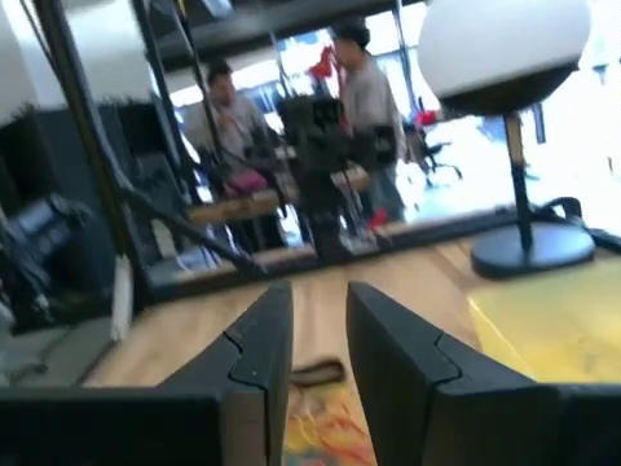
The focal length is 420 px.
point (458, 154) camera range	414.5 centimetres
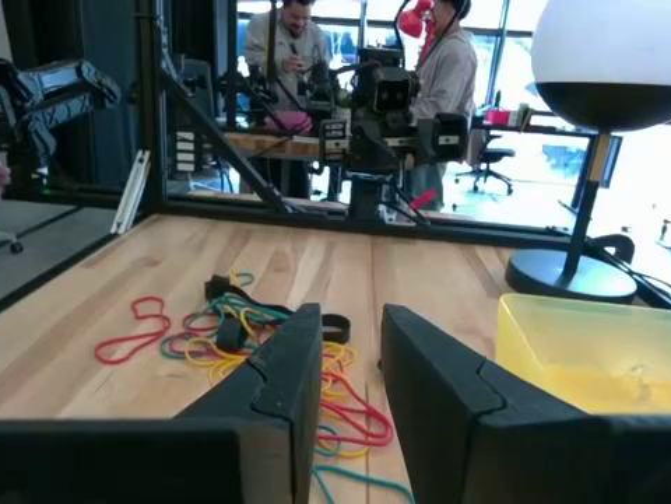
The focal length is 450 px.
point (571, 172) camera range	404.0 centimetres
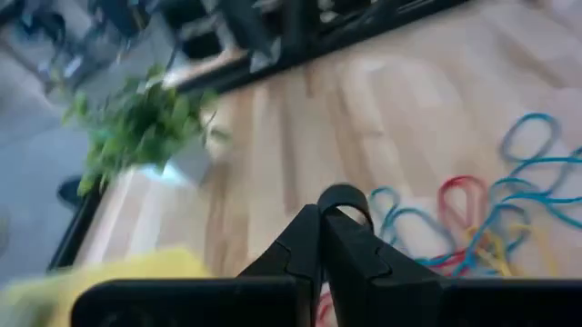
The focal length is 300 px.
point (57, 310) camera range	34.8 centimetres
